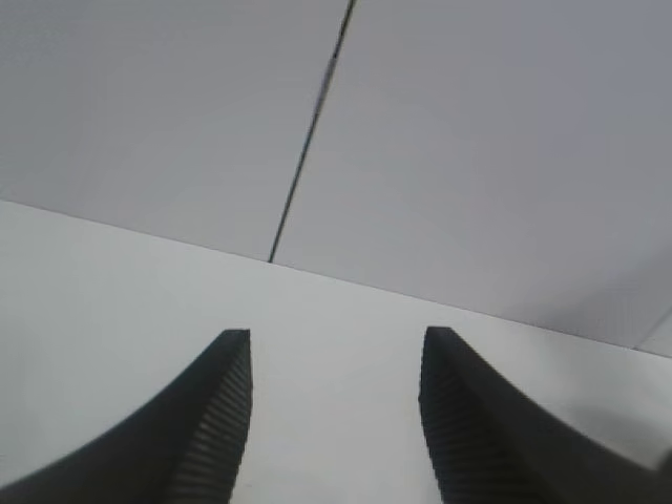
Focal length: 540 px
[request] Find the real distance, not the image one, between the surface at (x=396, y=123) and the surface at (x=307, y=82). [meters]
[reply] about 0.08 meters
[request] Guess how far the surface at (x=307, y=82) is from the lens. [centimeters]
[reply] about 40 centimeters
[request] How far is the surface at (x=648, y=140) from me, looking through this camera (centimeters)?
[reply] about 44 centimeters
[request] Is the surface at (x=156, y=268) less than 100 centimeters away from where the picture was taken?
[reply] yes
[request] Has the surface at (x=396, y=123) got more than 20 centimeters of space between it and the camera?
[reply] yes
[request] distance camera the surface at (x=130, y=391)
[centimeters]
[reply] about 35 centimeters
